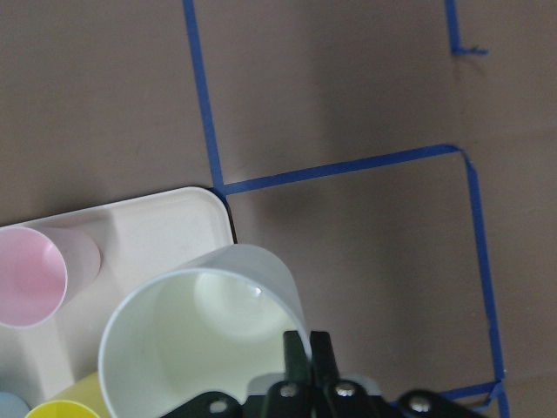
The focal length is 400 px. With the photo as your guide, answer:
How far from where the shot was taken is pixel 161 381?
17.3cm

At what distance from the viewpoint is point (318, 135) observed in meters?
0.39

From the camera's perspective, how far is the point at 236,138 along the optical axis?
0.38m

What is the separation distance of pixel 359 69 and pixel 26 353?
0.42 m

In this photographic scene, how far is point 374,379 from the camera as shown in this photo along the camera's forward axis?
0.40 meters

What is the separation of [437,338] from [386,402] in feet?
1.03

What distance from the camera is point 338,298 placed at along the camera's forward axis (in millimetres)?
393

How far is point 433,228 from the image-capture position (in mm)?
390

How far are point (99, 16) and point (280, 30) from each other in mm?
170

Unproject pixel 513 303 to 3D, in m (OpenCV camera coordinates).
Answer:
(0.229, 0.091, 0.395)

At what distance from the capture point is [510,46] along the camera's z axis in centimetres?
38.1

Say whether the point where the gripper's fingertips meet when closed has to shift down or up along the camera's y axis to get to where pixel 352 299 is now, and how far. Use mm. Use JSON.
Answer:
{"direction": "down", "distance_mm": 29}

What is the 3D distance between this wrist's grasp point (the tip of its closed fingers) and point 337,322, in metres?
0.24

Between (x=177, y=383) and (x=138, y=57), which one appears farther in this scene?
(x=138, y=57)

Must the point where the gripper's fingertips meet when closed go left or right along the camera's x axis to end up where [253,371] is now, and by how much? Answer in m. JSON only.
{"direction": "left", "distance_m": 0.026}

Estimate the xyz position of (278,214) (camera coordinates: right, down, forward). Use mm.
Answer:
(-2, 4, 389)

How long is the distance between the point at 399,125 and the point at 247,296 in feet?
0.81

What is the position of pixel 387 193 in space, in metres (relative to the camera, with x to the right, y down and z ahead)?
(0.103, -0.016, 0.388)

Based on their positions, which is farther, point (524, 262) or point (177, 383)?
point (524, 262)

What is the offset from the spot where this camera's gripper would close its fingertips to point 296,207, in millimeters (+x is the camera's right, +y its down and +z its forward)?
(3, -60, 228)

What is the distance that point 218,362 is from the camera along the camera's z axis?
205 mm

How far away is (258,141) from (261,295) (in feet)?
0.66

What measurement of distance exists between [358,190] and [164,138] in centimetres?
19.1

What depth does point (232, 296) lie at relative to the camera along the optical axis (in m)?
0.22
